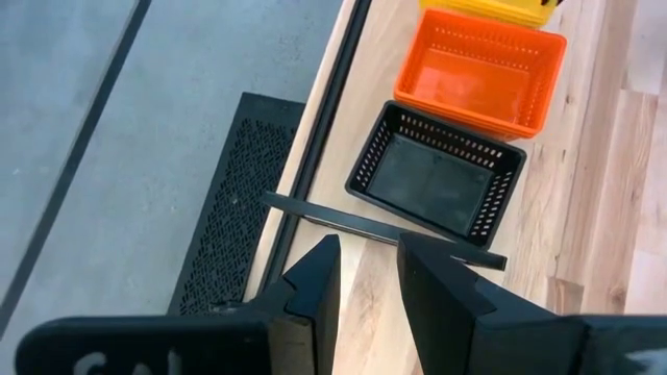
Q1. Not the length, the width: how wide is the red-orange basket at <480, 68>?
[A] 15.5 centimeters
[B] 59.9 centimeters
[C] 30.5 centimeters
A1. A

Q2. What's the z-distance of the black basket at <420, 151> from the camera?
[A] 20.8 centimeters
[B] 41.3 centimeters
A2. B

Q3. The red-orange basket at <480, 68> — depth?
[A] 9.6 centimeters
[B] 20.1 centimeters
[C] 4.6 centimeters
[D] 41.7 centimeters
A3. D

